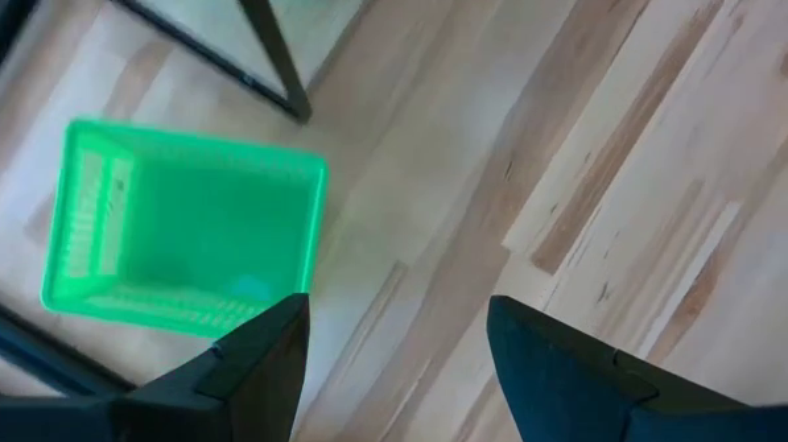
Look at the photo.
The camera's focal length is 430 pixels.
Q1. How far is it from the fingertips to the green basket located at <188, 218>?
A1. About 23.5 centimeters from the green basket located at <188, 218>.

